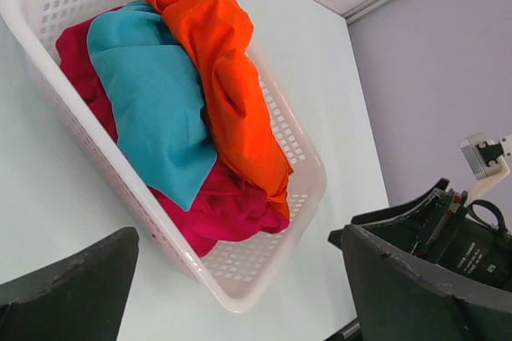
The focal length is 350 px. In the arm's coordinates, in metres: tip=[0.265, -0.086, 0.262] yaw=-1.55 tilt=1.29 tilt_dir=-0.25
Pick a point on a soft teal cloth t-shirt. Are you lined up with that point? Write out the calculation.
Soft teal cloth t-shirt: pixel (148, 75)
Spot straight below the gripper: (57, 271)
Error right in the image ~ 0.015 m
Error up in the image ~ 0.158 m
Image right, in the arm's axes = (cos(yaw), sin(yaw)) = (cos(-1.55), sin(-1.55)) = (0.021, -1.000)
Image up, in the arm's axes = (-sin(yaw), cos(yaw)) = (1.000, 0.021)
Move = error right * image right + error up * image up = 0.015 * (0.021, -1.000) + 0.158 * (1.000, 0.021) = (0.158, -0.012) m
New position = tip + move = (0.265, -0.086) + (0.158, -0.012) = (0.423, -0.098) m
Length of the move = sqrt(0.158**2 + (-0.012)**2) = 0.158 m
Lined up (within 0.02 m)? 0.158 >= 0.02, so no
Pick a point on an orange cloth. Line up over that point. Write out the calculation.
Orange cloth: pixel (205, 17)
Spot straight below the gripper: (57, 271)
Error right in the image ~ 0.054 m
Error up in the image ~ 0.226 m
Image right, in the arm's axes = (cos(yaw), sin(yaw)) = (cos(-1.55), sin(-1.55)) = (0.021, -1.000)
Image up, in the arm's axes = (-sin(yaw), cos(yaw)) = (1.000, 0.021)
Move = error right * image right + error up * image up = 0.054 * (0.021, -1.000) + 0.226 * (1.000, 0.021) = (0.227, -0.049) m
New position = tip + move = (0.265, -0.086) + (0.227, -0.049) = (0.492, -0.135) m
Length of the move = sqrt(0.227**2 + (-0.049)**2) = 0.232 m
Lined up before moving (within 0.02 m)? 0.232 >= 0.02, so no
